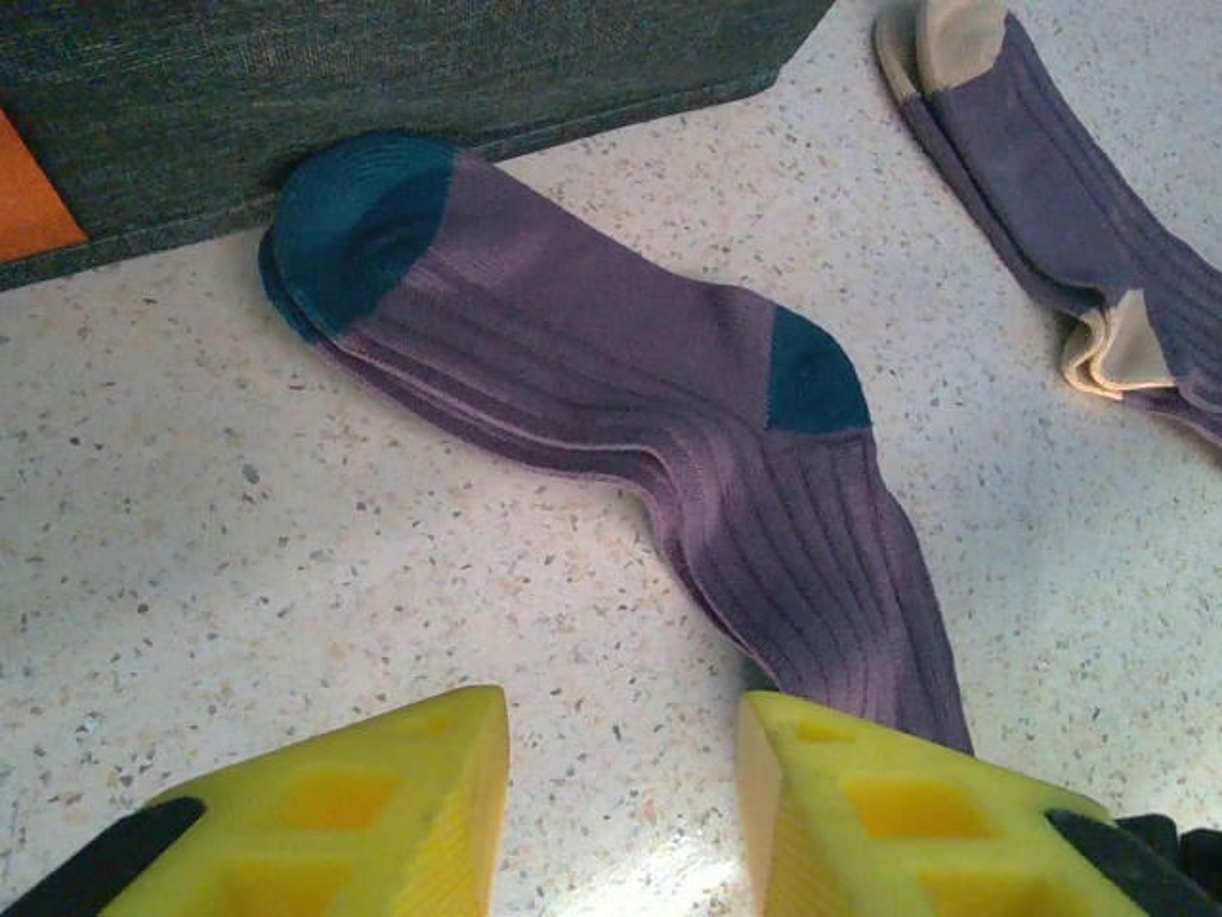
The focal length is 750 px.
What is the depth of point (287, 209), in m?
0.192
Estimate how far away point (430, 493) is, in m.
0.212
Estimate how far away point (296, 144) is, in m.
0.185
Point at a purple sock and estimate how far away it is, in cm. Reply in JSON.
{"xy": [417, 256], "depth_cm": 20.8}
